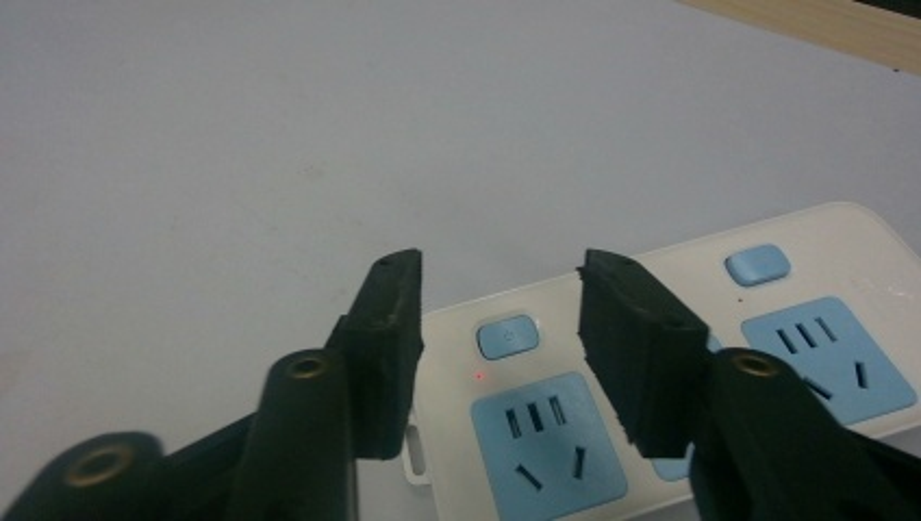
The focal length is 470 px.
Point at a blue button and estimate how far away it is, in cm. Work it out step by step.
Pixel: (507, 337)
Opposite edges: (481, 345), (535, 329)
Size in the image = √((535 - 481)² + (345 - 329)²) = 56 px
True size ≈ 1.7 cm
Depth = focal length × true size / size in the image = 470 × 1.7 / 56 = 14.3 cm
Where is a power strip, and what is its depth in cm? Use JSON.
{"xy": [800, 283], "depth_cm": 14.6}
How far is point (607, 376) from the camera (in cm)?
8.9
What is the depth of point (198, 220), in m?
0.21
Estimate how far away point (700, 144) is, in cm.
21.9
